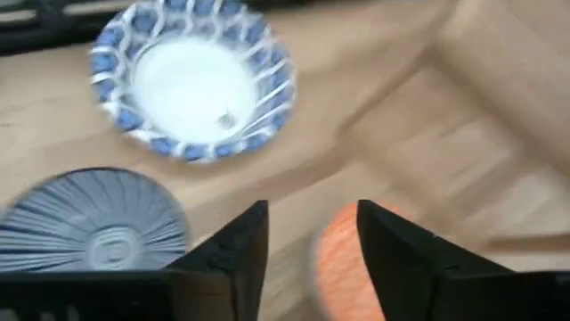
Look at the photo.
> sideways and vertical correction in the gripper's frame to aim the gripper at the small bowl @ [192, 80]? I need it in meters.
0.129 m to the left; 0.030 m up
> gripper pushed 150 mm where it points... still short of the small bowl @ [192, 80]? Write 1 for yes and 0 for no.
1
